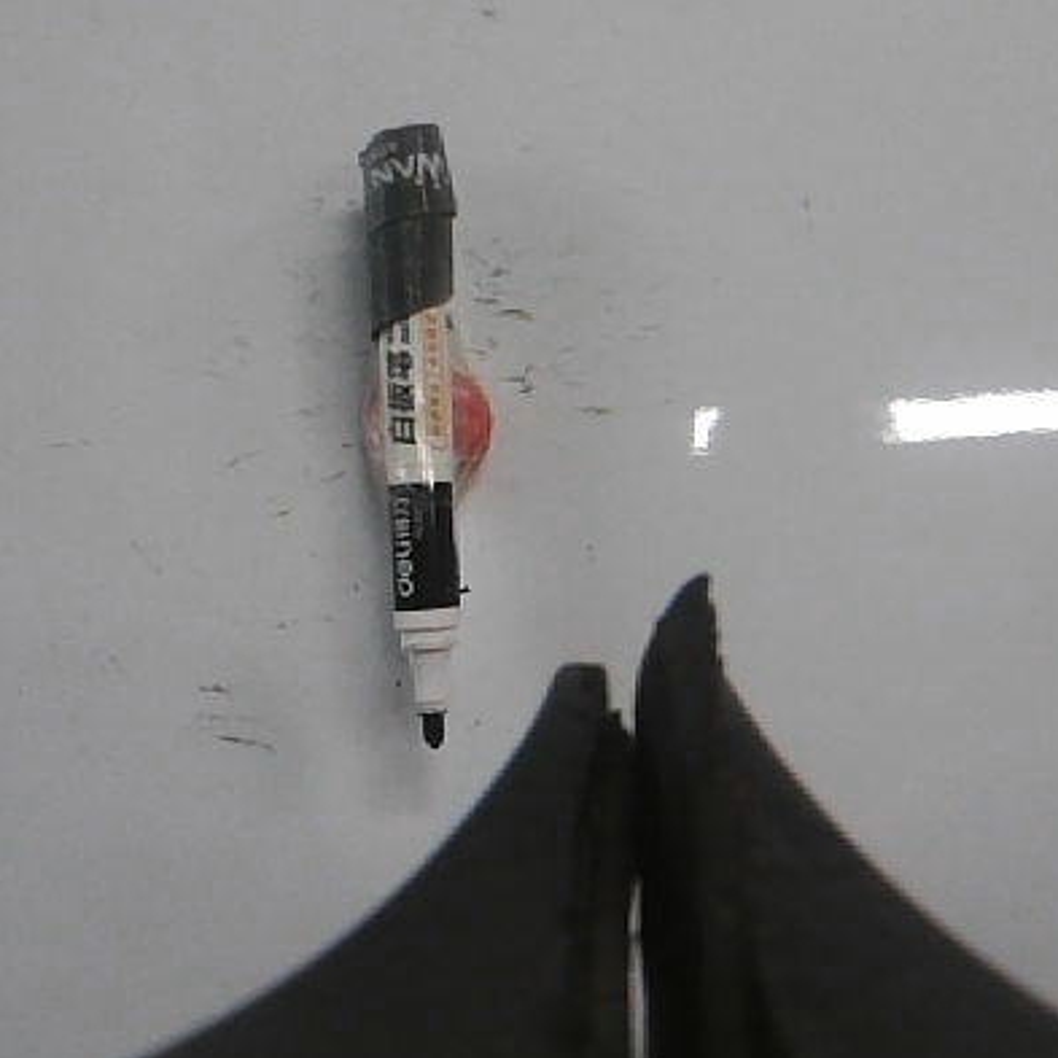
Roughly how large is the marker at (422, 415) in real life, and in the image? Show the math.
Physical size ≈ 13.7 cm
Edges: (404, 128), (444, 735)
Apparent size = √((444 − 404)² + (735 − 128)²) = 608 px
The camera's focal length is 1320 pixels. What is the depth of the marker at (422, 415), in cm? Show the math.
Depth = focal length × physical size / apparent size = 1320 × 13.7 / 608 = 29.7 cm
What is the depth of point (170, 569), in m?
0.312
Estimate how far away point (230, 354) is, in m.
0.318
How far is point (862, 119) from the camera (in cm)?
32.9
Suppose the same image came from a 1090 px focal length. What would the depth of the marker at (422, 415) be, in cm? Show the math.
Depth = focal length × physical size / apparent size = 1090 × 13.7 / 608 = 24.6 cm
